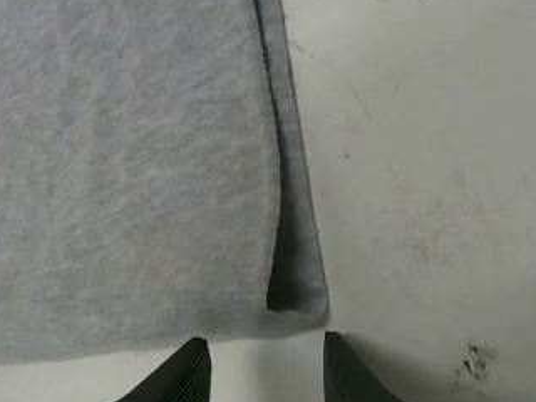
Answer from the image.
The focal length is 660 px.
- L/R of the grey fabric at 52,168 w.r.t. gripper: left
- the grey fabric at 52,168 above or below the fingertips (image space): above
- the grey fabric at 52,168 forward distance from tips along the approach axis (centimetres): 8.7
